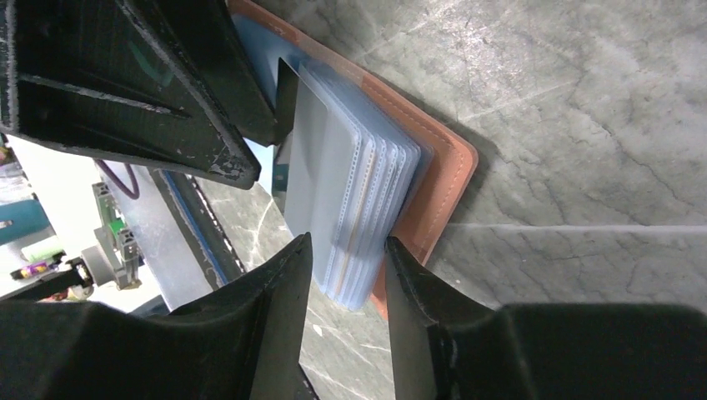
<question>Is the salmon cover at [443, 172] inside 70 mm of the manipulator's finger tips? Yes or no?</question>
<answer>yes</answer>
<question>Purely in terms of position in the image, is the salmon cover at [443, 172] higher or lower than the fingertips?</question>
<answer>higher</answer>
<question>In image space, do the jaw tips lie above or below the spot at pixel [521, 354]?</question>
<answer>above</answer>
